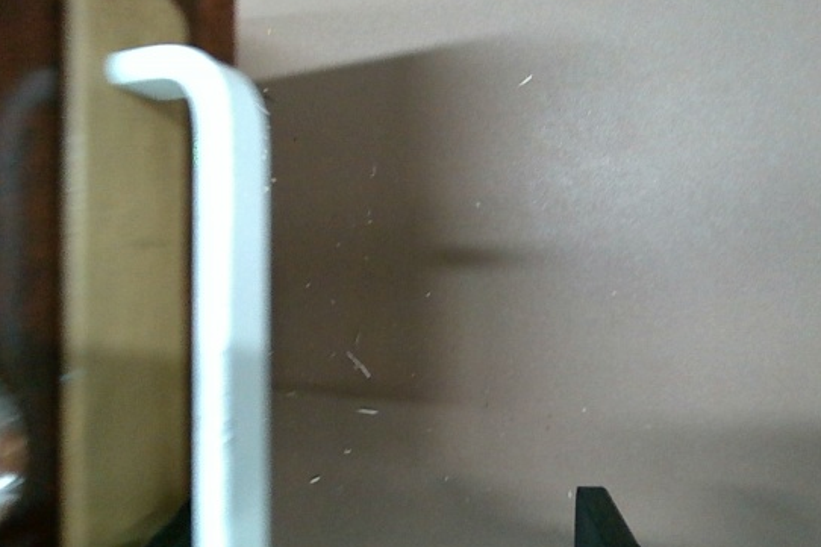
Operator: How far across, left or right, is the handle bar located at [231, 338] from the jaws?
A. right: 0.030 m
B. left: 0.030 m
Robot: B
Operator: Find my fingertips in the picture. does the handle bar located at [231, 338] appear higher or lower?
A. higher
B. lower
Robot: A
